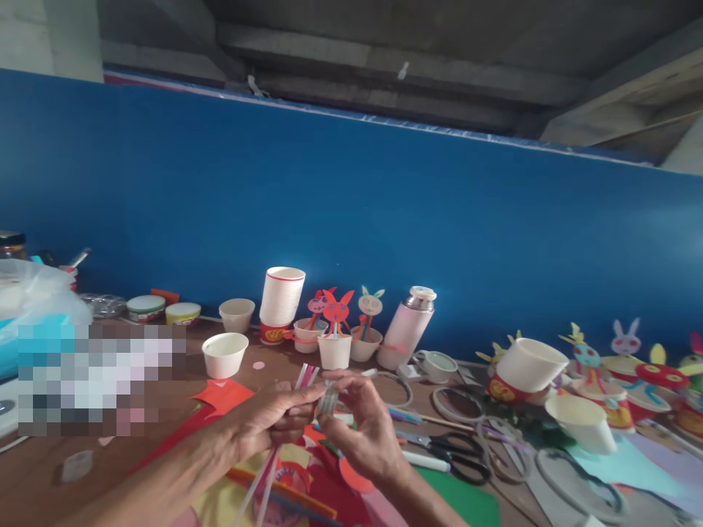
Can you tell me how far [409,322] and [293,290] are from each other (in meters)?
0.239

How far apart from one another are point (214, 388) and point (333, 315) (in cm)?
24.8

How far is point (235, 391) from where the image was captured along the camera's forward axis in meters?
0.358

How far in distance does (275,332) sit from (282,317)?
5.1cm

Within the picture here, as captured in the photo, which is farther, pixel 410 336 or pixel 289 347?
pixel 289 347

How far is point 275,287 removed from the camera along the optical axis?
0.434 meters

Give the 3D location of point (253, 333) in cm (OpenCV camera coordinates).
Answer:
(-22.3, 21.4, 51.2)

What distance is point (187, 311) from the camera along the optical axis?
1.638ft

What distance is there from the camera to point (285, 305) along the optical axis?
1.476 feet

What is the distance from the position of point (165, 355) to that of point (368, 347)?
386 millimetres

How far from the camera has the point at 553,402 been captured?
16.26 inches

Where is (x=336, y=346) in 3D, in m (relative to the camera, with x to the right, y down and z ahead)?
(-0.029, 0.211, 0.438)

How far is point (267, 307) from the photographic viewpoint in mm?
455

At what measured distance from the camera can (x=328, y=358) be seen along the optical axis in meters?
0.431

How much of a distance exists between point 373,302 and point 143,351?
42.4 cm

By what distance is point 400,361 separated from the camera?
476mm

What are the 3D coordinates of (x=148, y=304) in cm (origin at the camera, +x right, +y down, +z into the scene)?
(-44.9, 12.1, 48.6)

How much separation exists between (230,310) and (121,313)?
27.2 cm

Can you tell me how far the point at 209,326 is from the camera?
0.508 m
